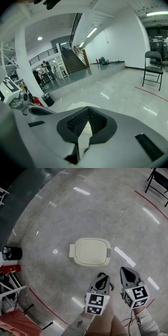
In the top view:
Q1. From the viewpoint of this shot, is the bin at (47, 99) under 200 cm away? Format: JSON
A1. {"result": true}

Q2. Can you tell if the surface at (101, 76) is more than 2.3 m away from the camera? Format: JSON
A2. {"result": false}

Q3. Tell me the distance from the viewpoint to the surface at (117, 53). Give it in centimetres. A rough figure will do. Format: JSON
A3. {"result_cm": 205}

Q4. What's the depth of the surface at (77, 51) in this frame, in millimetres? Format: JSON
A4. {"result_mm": 4056}

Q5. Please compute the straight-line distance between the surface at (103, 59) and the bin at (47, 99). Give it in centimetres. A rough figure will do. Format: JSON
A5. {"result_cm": 318}

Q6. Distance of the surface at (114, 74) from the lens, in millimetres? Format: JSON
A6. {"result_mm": 1675}

